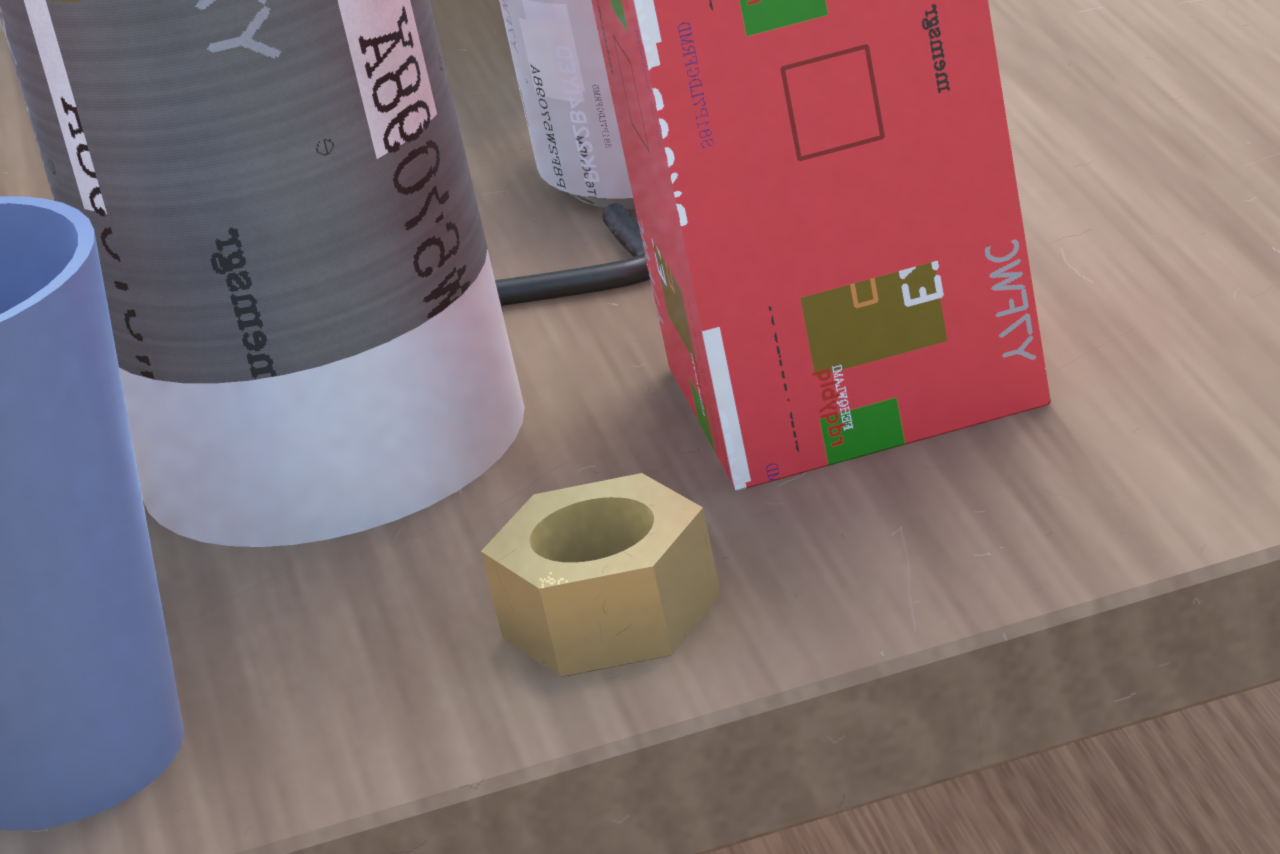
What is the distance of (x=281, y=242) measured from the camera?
0.719 meters

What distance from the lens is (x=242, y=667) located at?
0.709 meters

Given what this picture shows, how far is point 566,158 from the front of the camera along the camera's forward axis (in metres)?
0.869

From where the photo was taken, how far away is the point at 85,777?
0.666 meters

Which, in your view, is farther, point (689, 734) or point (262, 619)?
point (262, 619)

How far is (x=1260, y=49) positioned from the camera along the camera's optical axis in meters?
0.886

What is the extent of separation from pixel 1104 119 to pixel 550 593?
0.258 metres

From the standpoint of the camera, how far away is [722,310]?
2.347ft

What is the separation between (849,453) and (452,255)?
0.094 meters

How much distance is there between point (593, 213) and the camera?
34.49 inches

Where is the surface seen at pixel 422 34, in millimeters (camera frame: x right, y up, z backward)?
(-45, 82, -733)

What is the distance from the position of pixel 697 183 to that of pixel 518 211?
189 mm

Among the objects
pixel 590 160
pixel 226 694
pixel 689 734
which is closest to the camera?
pixel 689 734

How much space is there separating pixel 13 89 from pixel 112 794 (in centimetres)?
41.4

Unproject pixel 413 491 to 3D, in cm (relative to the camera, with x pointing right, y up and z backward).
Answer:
(-4.8, -1.4, -75.2)

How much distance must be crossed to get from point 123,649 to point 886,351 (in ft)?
0.564

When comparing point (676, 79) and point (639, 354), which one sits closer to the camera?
point (676, 79)

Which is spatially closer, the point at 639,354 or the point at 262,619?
the point at 262,619

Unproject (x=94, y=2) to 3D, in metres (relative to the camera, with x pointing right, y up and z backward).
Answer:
(-0.108, 0.084, -0.697)

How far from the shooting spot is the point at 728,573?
2.313 feet

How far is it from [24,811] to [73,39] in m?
0.155

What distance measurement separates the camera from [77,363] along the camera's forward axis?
2.081 ft

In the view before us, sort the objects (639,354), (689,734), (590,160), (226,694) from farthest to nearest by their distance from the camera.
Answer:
1. (590,160)
2. (639,354)
3. (226,694)
4. (689,734)
